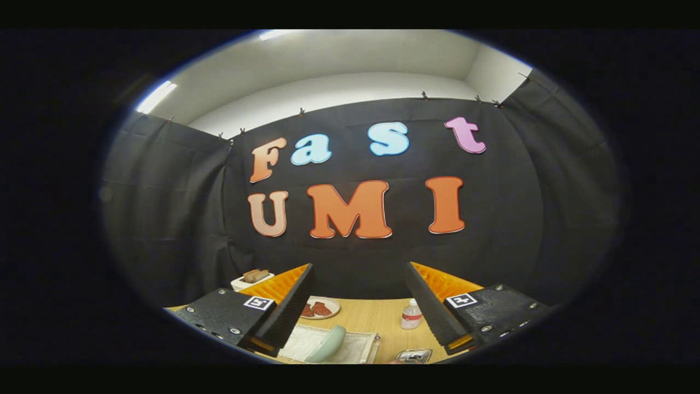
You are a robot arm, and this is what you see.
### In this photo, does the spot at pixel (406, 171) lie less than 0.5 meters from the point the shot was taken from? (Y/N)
N.

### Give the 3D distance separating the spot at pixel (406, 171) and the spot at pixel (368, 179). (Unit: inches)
6.1 inches.

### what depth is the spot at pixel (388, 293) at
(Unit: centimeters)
67.9 centimeters.

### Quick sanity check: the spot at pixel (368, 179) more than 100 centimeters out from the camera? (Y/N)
N.

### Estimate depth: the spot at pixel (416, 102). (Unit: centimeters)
68.5 centimeters.

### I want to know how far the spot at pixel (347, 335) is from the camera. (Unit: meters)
0.428 meters.

